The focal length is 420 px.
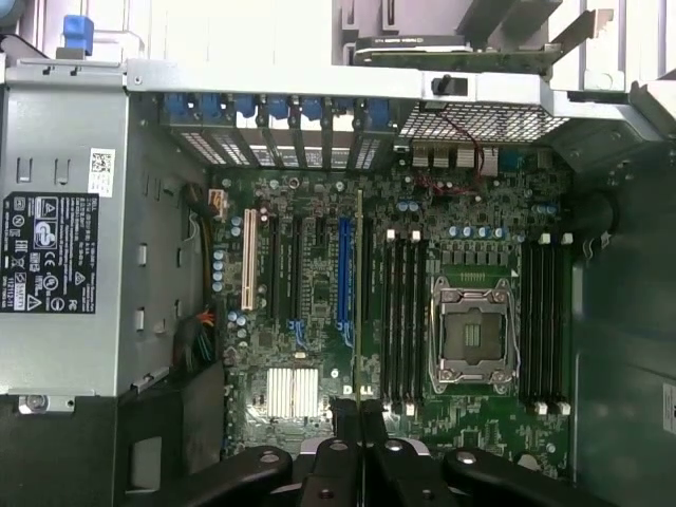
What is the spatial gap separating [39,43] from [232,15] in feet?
0.60

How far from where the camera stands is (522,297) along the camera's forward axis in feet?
1.22

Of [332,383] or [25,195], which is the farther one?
[332,383]

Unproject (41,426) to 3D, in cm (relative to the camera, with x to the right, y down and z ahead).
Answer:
(-15.6, 8.9, 21.7)

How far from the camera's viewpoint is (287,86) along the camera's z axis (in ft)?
0.73

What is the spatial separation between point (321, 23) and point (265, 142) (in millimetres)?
176

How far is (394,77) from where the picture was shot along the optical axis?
8.78 inches

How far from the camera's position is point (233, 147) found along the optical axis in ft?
1.02

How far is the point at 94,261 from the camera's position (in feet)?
0.72

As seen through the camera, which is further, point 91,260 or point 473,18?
point 473,18

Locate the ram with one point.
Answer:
[359,305]

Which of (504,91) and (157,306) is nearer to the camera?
(504,91)

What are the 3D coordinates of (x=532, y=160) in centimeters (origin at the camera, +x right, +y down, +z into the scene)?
(17.3, -8.7, 36.4)

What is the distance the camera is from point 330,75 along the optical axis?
22.2cm

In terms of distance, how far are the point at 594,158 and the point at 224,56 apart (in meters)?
0.33

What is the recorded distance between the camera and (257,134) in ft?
0.91

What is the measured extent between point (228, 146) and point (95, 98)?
98 millimetres

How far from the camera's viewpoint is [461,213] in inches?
14.73
